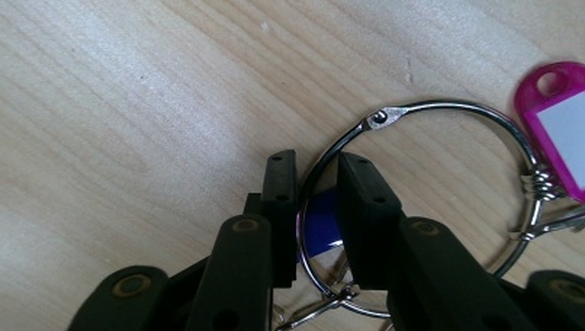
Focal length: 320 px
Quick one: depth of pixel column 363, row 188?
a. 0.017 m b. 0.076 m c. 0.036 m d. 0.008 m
b. 0.076 m
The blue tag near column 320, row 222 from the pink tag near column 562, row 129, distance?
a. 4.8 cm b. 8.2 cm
b. 8.2 cm
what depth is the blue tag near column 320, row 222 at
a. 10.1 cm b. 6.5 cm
a. 10.1 cm
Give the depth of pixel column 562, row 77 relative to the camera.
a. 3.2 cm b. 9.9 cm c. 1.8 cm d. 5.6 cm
b. 9.9 cm
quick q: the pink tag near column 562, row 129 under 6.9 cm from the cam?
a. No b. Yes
a. No
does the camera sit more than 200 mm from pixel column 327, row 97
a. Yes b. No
b. No
